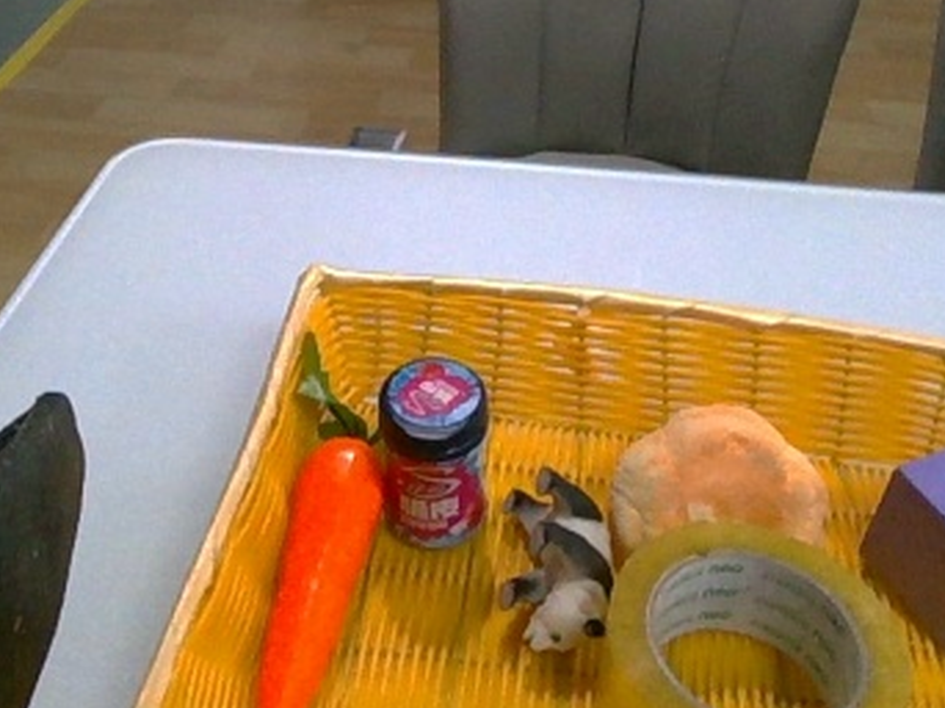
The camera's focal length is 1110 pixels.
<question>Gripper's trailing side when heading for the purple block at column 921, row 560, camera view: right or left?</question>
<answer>left</answer>
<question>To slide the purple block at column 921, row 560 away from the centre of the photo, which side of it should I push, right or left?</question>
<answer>left</answer>
